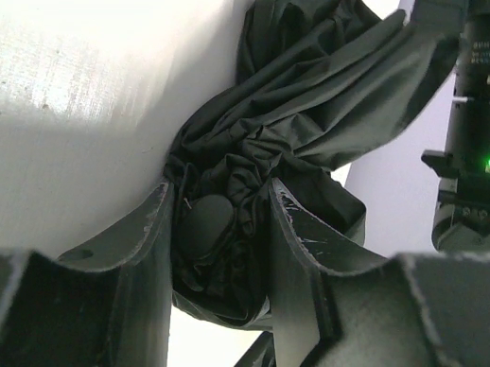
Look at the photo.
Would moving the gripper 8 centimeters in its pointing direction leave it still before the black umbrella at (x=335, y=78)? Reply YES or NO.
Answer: NO
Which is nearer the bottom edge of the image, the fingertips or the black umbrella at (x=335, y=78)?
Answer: the fingertips
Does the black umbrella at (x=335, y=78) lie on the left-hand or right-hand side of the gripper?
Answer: right
